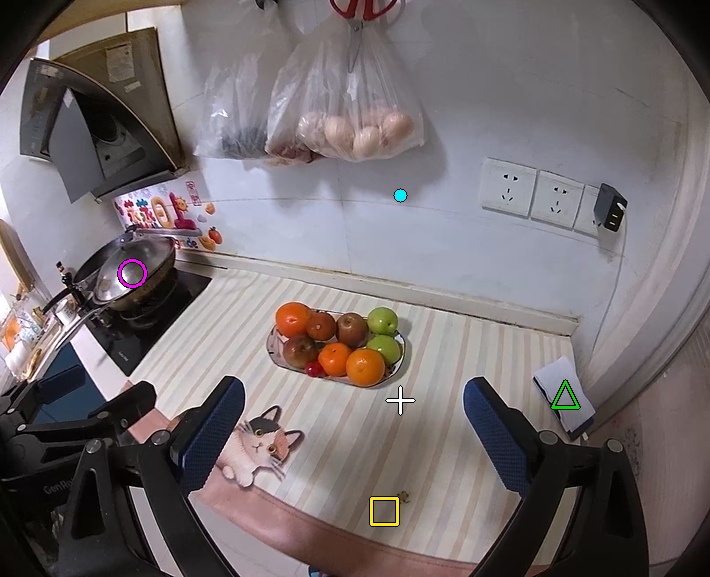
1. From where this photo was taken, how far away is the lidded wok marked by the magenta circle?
approx. 53.8 centimetres
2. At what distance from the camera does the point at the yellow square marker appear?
approx. 30.3 centimetres
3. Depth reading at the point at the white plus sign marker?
approx. 43.8 centimetres
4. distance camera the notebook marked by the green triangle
approx. 36.6 centimetres
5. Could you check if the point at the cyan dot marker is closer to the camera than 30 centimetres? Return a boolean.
false
